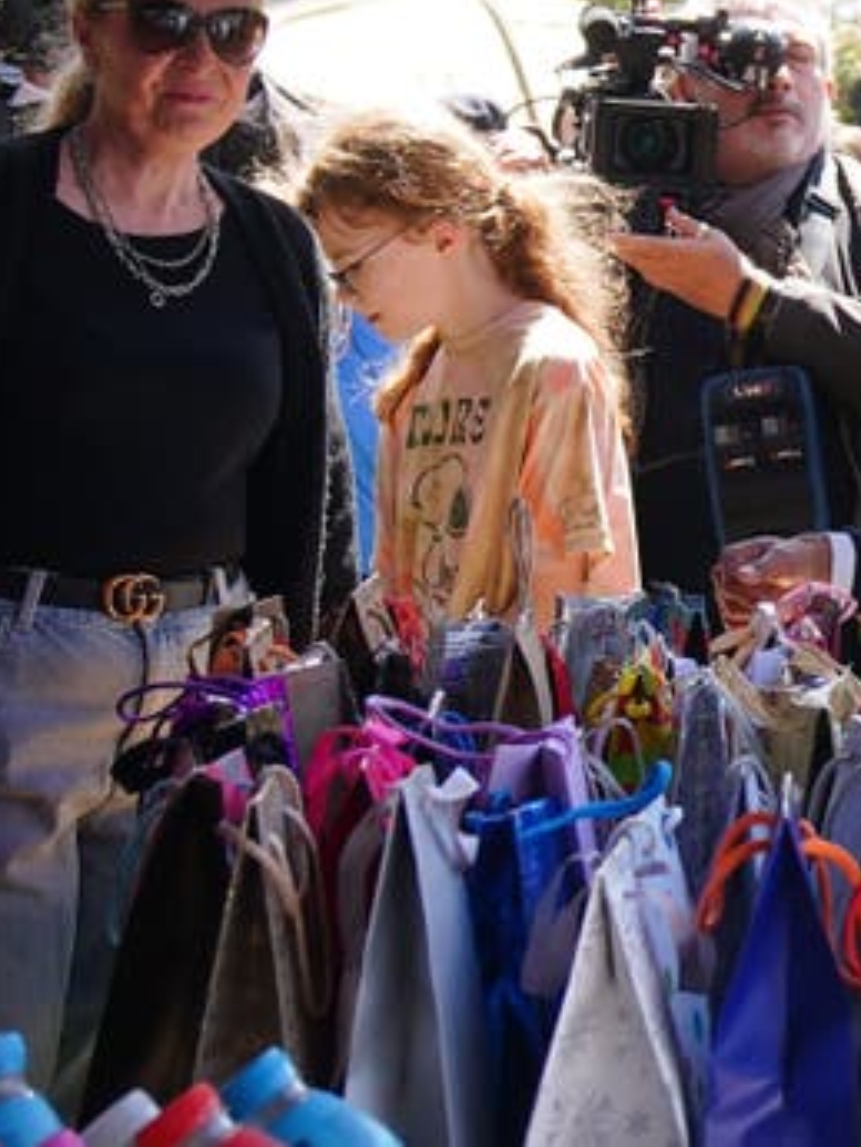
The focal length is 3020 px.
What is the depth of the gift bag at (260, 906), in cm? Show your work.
Edges: (268, 769), (258, 1053)
Physical size: about 23.9 cm
Size in pixels = sqrt((268 - 258)^2 + (1053 - 769)^2) = 284 px
Depth = focal length * physical size / size in pixels = 3020 * 23.9 / 284 = 254.1 cm
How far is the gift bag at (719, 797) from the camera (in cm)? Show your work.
Edges: (716, 680), (692, 896)
Physical size: about 19.7 cm
Size in pixels = sqrt((716 - 692)^2 + (896 - 680)^2) = 217 px
Depth = focal length * physical size / size in pixels = 3020 * 19.7 / 217 = 274.2 cm
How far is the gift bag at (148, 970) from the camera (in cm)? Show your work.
Edges: (213, 778), (137, 1090)
Physical size: about 28.0 cm
Size in pixels = sqrt((213 - 137)^2 + (1090 - 778)^2) = 321 px
Depth = focal length * physical size / size in pixels = 3020 * 28.0 / 321 = 263.4 cm
